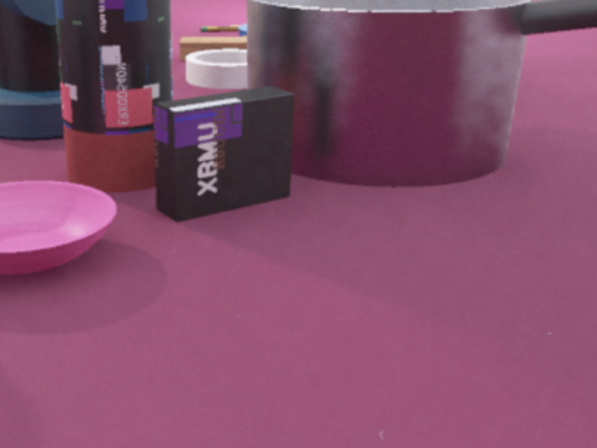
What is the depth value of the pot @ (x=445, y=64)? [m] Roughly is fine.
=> 0.52 metres or so.
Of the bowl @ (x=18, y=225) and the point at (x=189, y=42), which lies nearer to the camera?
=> The bowl @ (x=18, y=225) is closer to the camera.
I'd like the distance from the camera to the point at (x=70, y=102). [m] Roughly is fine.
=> 0.50 metres from the camera.
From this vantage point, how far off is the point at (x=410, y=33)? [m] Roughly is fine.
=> Estimated at 0.51 metres.
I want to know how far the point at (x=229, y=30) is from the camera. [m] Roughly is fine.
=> 1.16 metres.
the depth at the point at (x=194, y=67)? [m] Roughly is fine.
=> I'd say 0.82 metres.
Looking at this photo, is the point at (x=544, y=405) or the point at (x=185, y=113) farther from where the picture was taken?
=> The point at (x=185, y=113), by depth.
